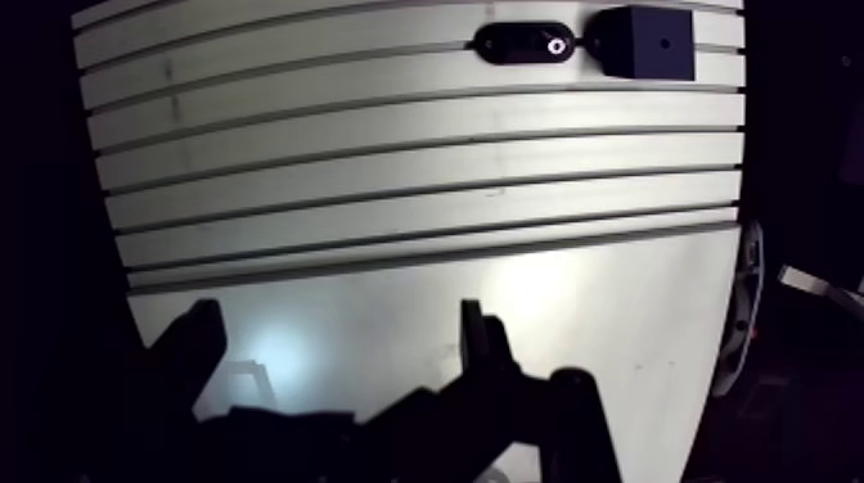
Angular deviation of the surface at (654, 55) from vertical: 88°
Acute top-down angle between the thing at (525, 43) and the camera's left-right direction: 7°
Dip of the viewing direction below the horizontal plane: 71°
